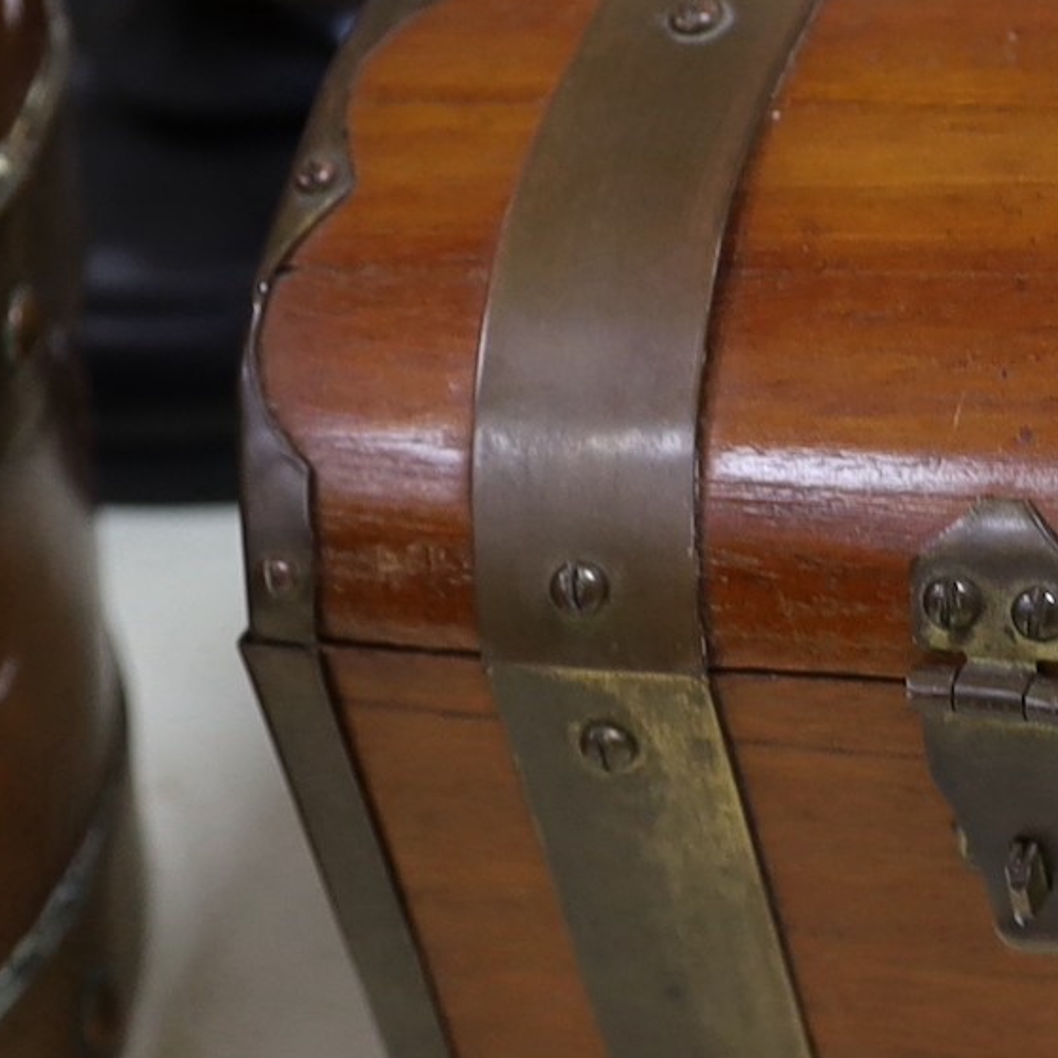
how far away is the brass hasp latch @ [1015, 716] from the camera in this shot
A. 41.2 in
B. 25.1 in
B
